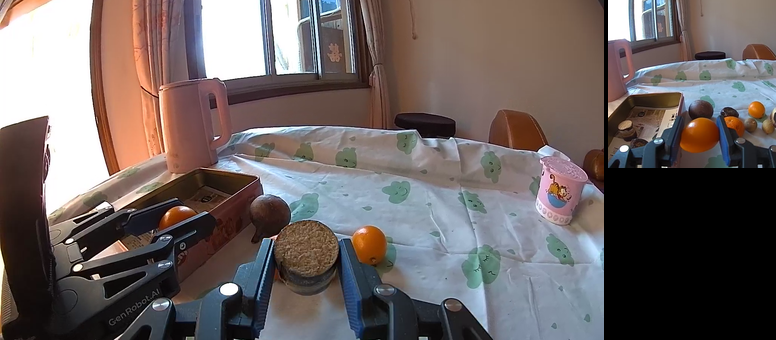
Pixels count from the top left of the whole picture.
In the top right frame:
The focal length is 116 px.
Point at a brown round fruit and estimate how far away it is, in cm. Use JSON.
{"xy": [700, 109], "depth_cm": 21.4}
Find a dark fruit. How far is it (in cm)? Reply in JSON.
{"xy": [729, 112], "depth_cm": 22.3}
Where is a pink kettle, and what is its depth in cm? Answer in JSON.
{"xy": [608, 71], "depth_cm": 30.7}
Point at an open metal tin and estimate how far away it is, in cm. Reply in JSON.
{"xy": [657, 97], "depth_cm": 26.9}
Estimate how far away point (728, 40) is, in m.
2.35
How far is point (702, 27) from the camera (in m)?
2.35
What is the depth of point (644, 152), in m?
0.06
